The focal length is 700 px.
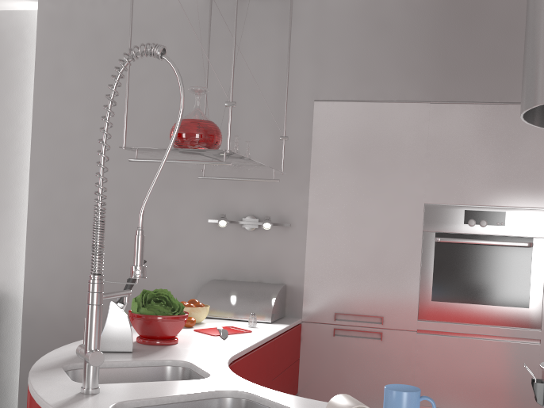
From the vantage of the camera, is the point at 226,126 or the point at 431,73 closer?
the point at 431,73

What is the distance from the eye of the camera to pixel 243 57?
3.64 meters

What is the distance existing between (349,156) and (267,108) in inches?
20.2

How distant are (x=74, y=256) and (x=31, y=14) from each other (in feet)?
5.05

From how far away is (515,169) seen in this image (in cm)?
347

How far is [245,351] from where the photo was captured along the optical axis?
2.64m

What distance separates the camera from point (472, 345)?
3.47 metres

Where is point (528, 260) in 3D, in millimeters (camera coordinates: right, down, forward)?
(1265, 277, 3430)

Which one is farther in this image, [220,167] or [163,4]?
[163,4]

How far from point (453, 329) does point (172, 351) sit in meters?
1.61

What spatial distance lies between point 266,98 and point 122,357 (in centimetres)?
187

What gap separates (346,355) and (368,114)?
4.12ft

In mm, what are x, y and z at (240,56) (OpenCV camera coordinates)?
(-168, -792, 3840)

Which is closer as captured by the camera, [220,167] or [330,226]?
[220,167]

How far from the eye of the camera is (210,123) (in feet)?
9.29

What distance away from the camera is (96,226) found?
1842 mm

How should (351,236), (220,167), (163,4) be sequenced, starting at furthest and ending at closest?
(163,4) → (351,236) → (220,167)

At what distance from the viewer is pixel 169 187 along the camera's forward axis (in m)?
3.90

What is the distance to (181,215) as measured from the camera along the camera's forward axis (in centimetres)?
387

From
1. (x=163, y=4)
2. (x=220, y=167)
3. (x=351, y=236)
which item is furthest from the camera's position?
(x=163, y=4)

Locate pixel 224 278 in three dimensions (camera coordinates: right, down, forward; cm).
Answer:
(-26, 40, 380)

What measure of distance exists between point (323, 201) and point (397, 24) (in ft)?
3.23

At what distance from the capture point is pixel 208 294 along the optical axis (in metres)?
3.56
